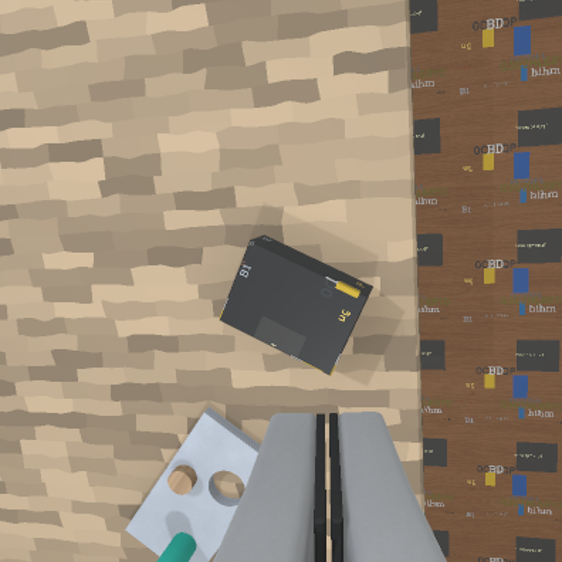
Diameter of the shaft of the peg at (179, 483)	0.018 meters
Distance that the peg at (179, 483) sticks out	0.008 meters
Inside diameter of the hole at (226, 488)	0.027 meters
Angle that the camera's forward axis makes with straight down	20°
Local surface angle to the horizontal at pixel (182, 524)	0°
